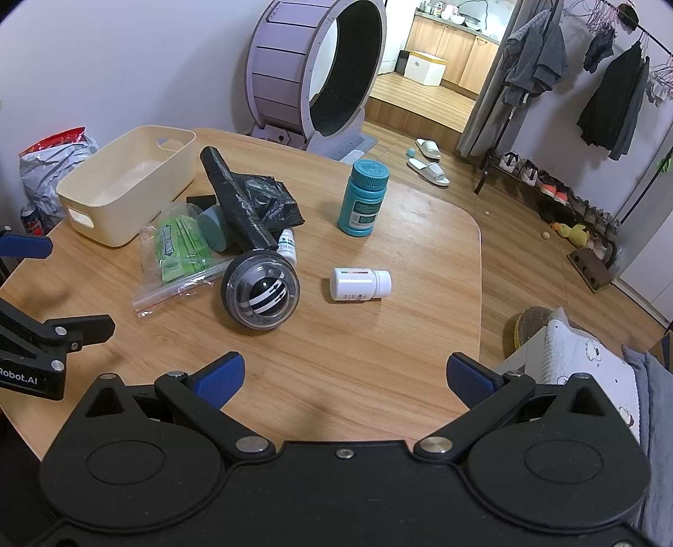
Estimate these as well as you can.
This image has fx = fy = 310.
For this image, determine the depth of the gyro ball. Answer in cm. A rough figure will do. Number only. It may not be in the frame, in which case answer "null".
25
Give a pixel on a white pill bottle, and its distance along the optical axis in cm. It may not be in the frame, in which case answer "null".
<360, 284>, 31 cm
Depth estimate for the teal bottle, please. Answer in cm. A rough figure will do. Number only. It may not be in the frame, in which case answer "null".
35
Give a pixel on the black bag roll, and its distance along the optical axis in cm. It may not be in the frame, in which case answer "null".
<236, 198>, 30 cm
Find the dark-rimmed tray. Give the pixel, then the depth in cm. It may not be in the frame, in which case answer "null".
null
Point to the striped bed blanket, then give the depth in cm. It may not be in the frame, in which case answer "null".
null
